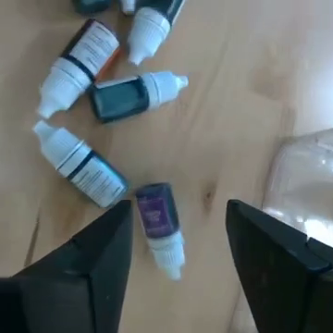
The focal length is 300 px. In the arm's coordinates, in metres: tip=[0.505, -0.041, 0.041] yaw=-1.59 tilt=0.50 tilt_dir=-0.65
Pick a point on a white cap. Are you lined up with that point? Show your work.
White cap: pixel (167, 252)
Where the gripper would land: (159, 208)
Gap right in the image ≈ 0.005 m
Gap up in the image ≈ -0.022 m
Image right, in the arm's axes = (cos(yaw), sin(yaw)) = (cos(-1.59), sin(-1.59)) = (-0.019, -1.000)
Image up, in the arm's axes = (-sin(yaw), cos(yaw)) = (1.000, -0.019)
Move = gap right × image right + gap up × image up = 0.005 × (-0.019, -1.000) + (-0.022) × (1.000, -0.019) = (-0.022, -0.005) m
New position = tip + move = (0.505, -0.041) + (-0.022, -0.005) = (0.483, -0.046) m
Length of the move = √((-0.022)² + (-0.005)²) = 0.023 m
Lined up (within 0.02 m)? 0.023 ≥ 0.02, so no
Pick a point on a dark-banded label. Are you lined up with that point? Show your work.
Dark-banded label: pixel (80, 167)
Where the gripper would land: (159, 208)
Gap right in the image ≈ -0.035 m
Gap up in the image ≈ 0.019 m
Image right, in the arm's axes = (cos(yaw), sin(yaw)) = (cos(-1.59), sin(-1.59)) = (-0.019, -1.000)
Image up, in the arm's axes = (-sin(yaw), cos(yaw)) = (1.000, -0.019)
Move = gap right × image right + gap up × image up = -0.035 × (-0.019, -1.000) + 0.019 × (1.000, -0.019) = (0.020, 0.035) m
New position = tip + move = (0.505, -0.041) + (0.020, 0.035) = (0.525, -0.006) m
Length of the move = √(0.020² + 0.035²) = 0.040 m
Lined up (within 0.02 m)? 0.040 ≥ 0.02, so no
